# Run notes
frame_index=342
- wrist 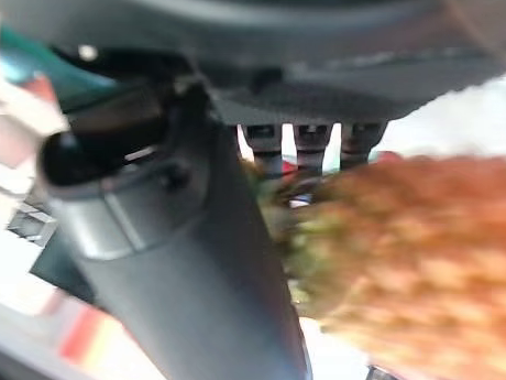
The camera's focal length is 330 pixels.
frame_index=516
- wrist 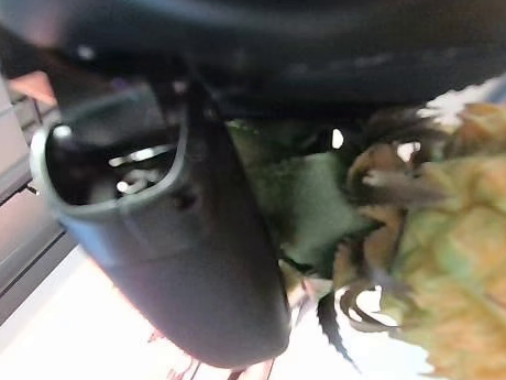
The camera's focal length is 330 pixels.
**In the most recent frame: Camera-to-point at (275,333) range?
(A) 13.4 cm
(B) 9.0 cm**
(B) 9.0 cm

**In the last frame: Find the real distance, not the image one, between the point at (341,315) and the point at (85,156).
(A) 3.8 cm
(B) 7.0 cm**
(B) 7.0 cm

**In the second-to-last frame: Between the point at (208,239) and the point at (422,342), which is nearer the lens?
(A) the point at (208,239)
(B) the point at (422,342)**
(A) the point at (208,239)

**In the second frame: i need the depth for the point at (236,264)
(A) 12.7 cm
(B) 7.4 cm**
(B) 7.4 cm

